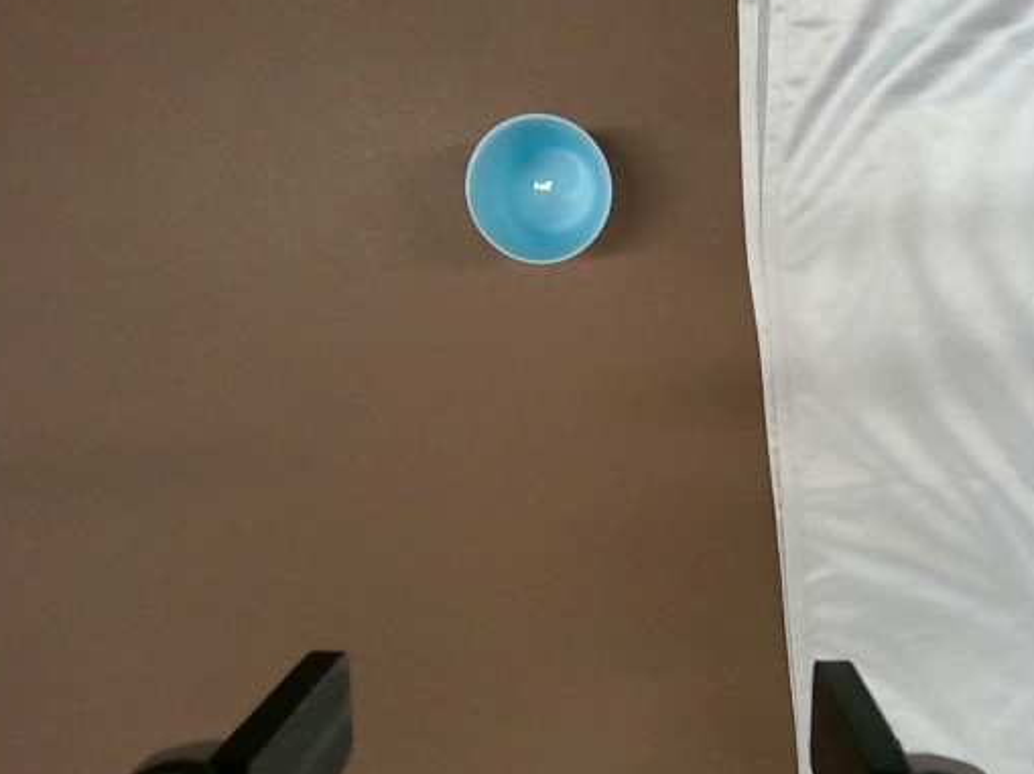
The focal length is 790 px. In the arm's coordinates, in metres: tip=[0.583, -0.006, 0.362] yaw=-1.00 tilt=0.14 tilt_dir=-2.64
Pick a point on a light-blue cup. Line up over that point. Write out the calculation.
Light-blue cup: pixel (537, 185)
Going straight down, the gripper lands at: (620, 369)
Error right in the picture: about -0.049 m
Error up in the picture: about 0.118 m
Picture right, in the arm's axes = (cos(yaw), sin(yaw)) = (cos(-1.00), sin(-1.00)) = (0.540, -0.841)
Picture up, in the arm's axes = (-sin(yaw), cos(yaw)) = (0.841, 0.540)
Move = error right * picture right + error up * picture up = -0.049 * (0.540, -0.841) + 0.118 * (0.841, 0.540) = (0.073, 0.105) m
Goal = tip + move = (0.583, -0.006) + (0.073, 0.105) = (0.656, 0.099) m
Distance to move = sqrt(0.073^2 + 0.105^2) = 0.128 m
Lined up to begin with (within 0.02 m)? 0.128 >= 0.02, so no
